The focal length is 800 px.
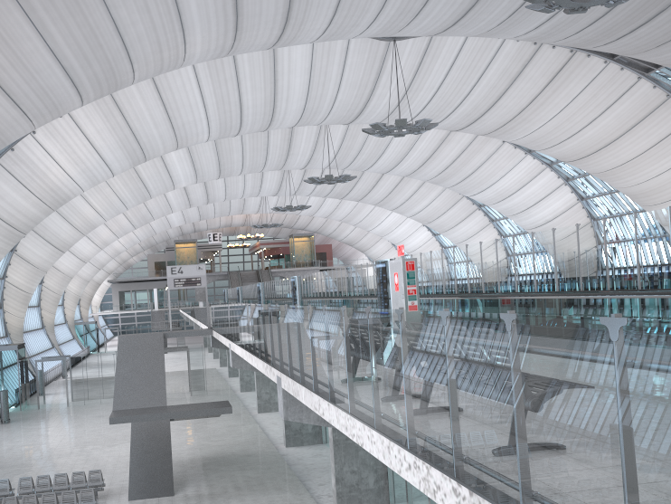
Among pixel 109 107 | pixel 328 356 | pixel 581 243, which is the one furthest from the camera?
pixel 109 107

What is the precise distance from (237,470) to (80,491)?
6762mm

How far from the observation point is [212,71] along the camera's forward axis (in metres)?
42.2

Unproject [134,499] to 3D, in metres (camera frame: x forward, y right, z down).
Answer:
(24.92, -6.35, 7.79)

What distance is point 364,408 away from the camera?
7221mm

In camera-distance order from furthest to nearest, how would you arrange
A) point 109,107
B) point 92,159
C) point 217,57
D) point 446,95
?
point 446,95
point 92,159
point 109,107
point 217,57

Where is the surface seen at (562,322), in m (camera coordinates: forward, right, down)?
(3.55, 1.00, 0.31)

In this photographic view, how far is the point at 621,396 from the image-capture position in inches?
123

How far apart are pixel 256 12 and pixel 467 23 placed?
9840mm

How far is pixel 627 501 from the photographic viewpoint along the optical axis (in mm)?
3117

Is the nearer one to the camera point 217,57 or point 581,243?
point 581,243

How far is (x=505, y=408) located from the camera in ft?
13.8

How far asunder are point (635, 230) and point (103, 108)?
1307 inches

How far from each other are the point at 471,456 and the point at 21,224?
146ft

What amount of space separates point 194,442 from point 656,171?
34820mm

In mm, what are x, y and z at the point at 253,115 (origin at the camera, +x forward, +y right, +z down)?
(47058, -4797, -7975)

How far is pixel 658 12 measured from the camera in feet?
107

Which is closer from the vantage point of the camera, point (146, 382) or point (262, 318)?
point (262, 318)

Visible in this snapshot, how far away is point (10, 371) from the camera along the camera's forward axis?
48.7m

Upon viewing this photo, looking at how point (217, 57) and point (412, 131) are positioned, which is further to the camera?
point (412, 131)

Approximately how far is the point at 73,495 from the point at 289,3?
59.1 ft

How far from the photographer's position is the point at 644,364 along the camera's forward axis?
2.97 meters

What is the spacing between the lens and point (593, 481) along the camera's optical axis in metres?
3.36
